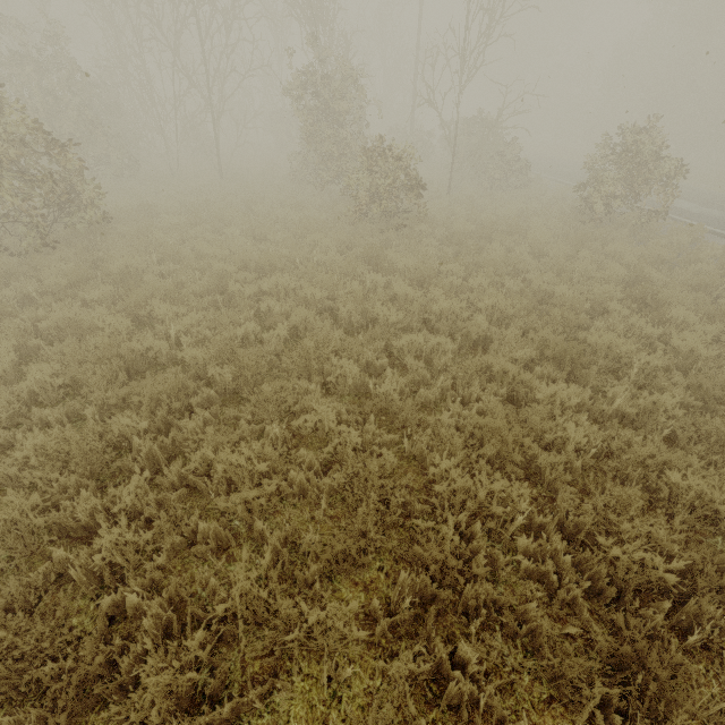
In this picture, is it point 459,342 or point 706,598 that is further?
point 459,342

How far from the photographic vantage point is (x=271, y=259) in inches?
338

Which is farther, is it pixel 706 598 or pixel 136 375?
pixel 136 375

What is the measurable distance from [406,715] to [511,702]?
31.0 inches

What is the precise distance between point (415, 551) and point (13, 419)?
17.4ft

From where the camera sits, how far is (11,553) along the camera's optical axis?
3426 mm

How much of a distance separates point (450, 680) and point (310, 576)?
1306 millimetres

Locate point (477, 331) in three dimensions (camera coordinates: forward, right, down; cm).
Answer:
(623, 198, -54)

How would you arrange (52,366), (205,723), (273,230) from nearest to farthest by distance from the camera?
(205,723)
(52,366)
(273,230)

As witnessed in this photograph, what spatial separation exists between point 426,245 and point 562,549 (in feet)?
29.6

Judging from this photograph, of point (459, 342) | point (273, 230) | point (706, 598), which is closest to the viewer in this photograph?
point (706, 598)

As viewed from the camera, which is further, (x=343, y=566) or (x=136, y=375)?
(x=136, y=375)

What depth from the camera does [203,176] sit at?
1841cm

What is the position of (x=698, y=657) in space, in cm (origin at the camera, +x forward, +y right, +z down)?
(284, 263, 231)

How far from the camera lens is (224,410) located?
5.09 metres

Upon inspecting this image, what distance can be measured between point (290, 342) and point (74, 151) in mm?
15950

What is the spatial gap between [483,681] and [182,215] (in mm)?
13889

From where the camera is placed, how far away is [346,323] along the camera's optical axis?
6996 millimetres

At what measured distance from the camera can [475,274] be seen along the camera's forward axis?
8.27 metres

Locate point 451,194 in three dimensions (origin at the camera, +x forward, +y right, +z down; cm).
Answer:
(1597, 392, -741)

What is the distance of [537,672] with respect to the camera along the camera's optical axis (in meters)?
2.82

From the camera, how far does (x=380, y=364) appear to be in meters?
5.75
